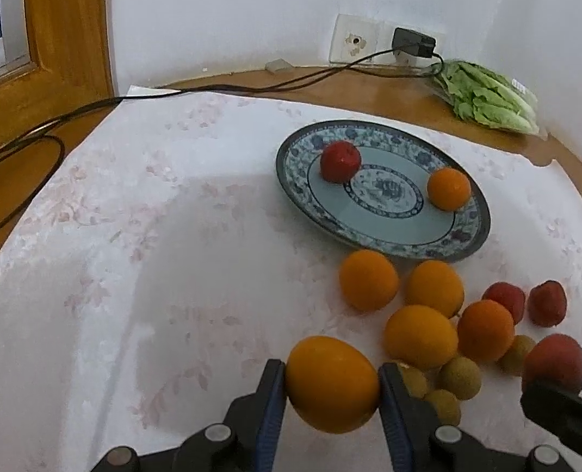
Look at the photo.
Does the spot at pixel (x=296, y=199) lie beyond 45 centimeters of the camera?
no
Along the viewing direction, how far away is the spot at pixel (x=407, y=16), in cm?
The spot at pixel (x=407, y=16) lies at roughly 48.3 centimeters from the camera.
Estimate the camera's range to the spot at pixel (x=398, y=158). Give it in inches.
Seen from the camera, the spot at pixel (x=398, y=158) lies at a depth of 11.7 inches.
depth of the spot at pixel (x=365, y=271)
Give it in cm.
From where the picture was taken, the spot at pixel (x=365, y=271) is about 17.1 centimeters away.
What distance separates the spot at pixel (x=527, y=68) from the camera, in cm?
The spot at pixel (x=527, y=68) lies at roughly 52.4 centimeters from the camera.
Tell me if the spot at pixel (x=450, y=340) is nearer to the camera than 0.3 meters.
yes
